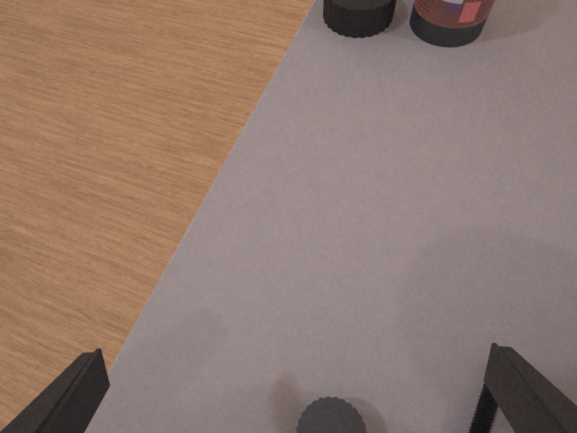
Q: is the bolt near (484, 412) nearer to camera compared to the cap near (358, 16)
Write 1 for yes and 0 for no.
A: 1
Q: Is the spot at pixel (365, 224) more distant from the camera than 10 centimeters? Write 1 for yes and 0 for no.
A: 1
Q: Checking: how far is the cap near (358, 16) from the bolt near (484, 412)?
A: about 24.5 centimeters
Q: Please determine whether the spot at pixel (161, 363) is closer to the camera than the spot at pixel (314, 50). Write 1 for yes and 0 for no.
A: 1
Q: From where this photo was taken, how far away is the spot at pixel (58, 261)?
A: about 106.6 centimeters
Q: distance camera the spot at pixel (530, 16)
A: about 28.1 centimeters
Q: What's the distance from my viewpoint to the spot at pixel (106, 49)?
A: about 146.3 centimeters
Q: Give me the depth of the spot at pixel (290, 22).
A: about 147.5 centimeters
